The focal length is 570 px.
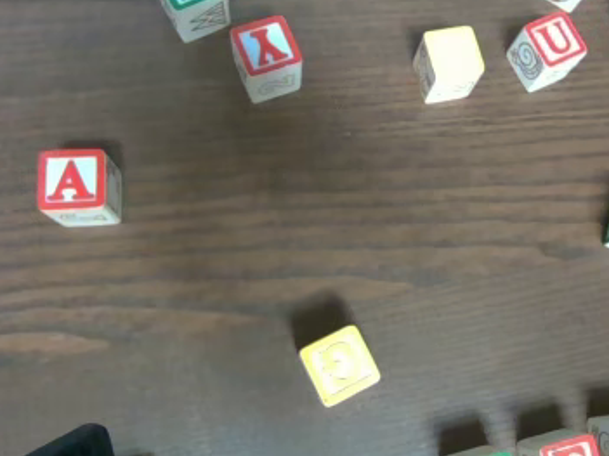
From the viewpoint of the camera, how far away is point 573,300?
310mm

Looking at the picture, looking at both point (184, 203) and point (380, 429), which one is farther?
point (184, 203)

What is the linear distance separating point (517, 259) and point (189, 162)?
0.635 ft

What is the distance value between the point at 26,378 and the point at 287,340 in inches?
5.01

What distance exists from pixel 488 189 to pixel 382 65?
9.9cm

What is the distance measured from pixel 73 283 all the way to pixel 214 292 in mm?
70

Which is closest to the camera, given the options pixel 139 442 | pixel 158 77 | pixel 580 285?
pixel 139 442

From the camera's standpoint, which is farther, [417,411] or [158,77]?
[158,77]

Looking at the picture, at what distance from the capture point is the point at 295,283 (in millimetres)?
308

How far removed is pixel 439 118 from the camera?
1.102ft

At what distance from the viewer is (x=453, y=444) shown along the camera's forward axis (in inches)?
11.36

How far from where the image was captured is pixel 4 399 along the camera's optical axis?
0.289 m

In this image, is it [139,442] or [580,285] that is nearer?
[139,442]

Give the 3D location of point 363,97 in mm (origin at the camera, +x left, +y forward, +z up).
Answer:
(-36, 337, 77)

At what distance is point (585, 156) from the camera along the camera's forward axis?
33.3 centimetres

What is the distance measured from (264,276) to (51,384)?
0.116 metres

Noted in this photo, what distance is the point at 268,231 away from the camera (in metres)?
0.315

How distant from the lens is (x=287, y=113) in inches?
13.11

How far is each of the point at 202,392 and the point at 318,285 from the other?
3.20 inches

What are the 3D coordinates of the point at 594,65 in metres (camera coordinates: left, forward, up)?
(-0.188, 0.350, 0.107)

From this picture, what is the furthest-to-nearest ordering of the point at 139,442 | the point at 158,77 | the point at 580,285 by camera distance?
the point at 158,77, the point at 580,285, the point at 139,442

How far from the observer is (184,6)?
1.030ft

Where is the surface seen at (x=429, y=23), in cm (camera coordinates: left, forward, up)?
(-7.9, 35.2, 12.8)
